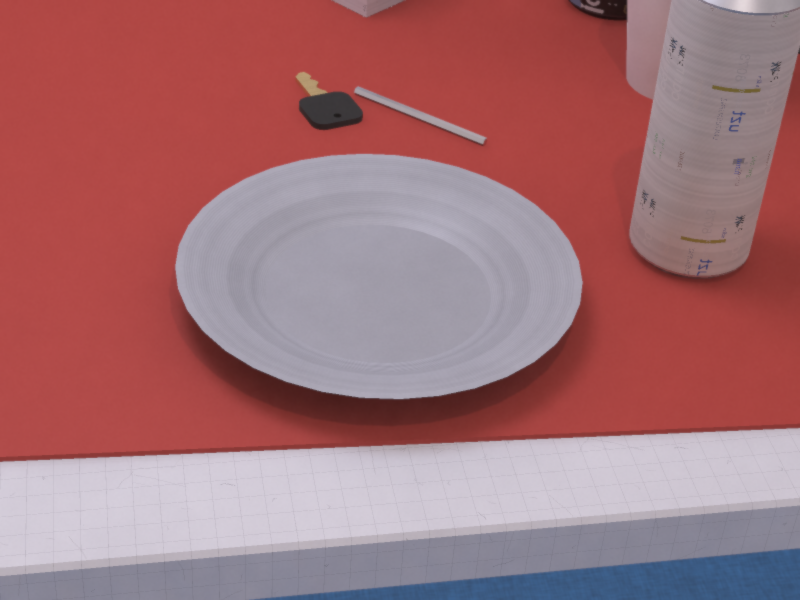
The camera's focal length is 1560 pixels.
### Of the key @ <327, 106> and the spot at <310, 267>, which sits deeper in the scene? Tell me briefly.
The key @ <327, 106> is the more distant one.

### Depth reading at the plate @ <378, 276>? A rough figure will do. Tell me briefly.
Somewhere near 26 in.

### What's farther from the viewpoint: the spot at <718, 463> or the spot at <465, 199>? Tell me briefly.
I think the spot at <465, 199>.

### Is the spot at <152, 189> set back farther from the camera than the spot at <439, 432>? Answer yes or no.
Yes.

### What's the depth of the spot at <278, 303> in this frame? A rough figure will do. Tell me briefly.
Somewhere near 25 in.

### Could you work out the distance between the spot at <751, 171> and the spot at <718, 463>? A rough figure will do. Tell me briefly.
They're about 5 in apart.

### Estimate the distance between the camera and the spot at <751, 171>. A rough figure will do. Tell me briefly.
Close to 25 in.

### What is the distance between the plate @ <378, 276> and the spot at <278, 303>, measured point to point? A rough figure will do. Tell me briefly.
Close to 2 in.

